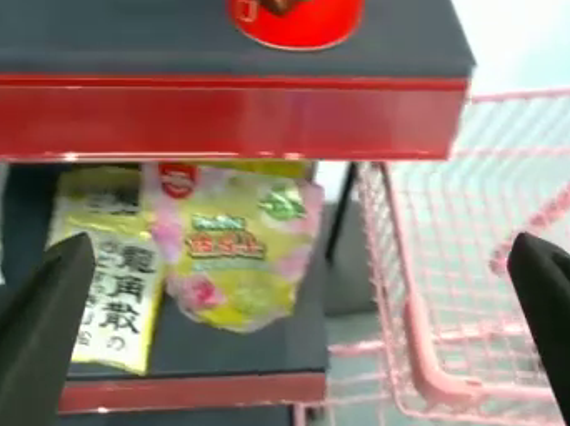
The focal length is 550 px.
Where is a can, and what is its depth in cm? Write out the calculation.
Position in the image: (294, 7)
Edges: (230, 10), (362, 10)
Size in the image = 362 - 230 = 132 px
Physical size ≈ 5.9 cm
Depth = focal length * physical size / size in the image = 550 * 5.9 / 132 = 24.6 cm
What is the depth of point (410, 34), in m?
0.260
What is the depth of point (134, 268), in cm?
64.1
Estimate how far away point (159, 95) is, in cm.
24.1
